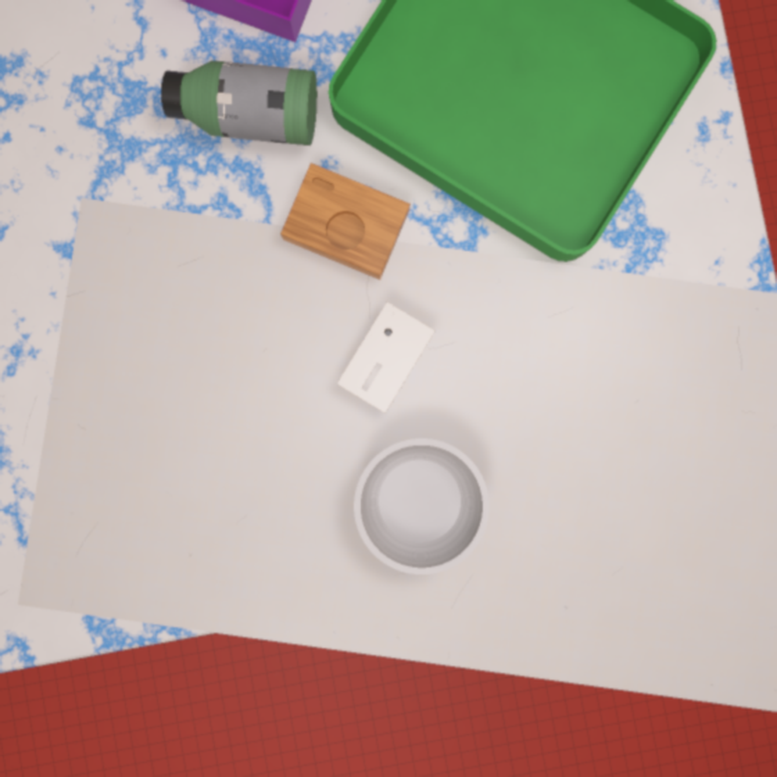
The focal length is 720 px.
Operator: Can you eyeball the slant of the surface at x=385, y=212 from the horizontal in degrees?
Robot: 0
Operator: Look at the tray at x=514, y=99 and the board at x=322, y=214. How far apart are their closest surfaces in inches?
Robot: 1
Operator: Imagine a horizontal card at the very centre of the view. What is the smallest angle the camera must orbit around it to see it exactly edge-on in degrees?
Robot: 88
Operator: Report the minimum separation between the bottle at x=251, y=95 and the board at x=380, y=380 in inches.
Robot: 5
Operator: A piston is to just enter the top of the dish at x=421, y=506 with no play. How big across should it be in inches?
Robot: 3
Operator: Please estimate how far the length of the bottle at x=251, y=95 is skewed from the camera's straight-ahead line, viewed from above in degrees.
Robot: 84
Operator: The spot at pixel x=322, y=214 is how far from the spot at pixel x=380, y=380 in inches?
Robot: 5
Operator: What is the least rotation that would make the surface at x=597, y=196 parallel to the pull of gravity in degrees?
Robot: 90
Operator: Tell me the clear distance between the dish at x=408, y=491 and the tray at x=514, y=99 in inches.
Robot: 6
